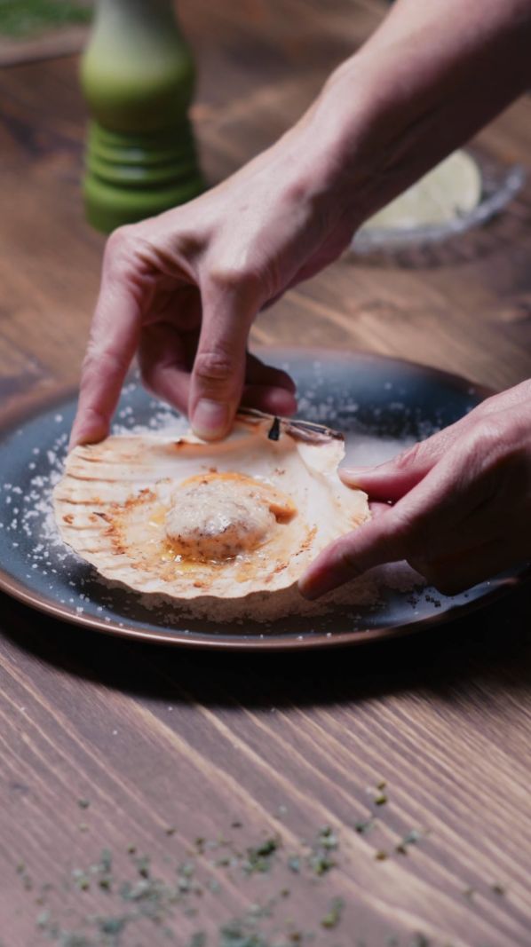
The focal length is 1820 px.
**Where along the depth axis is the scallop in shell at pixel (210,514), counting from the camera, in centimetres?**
69.1 centimeters.

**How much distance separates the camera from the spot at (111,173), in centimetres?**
100.2 centimeters.

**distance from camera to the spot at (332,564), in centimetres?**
64.4 centimeters.

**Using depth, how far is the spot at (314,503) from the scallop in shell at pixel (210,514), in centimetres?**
4.3 centimeters.

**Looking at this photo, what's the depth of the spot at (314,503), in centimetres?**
70.8 centimeters.

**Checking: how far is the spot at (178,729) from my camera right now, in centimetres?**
64.1 centimeters.

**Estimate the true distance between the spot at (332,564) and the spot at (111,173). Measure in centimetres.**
42.3 centimeters.

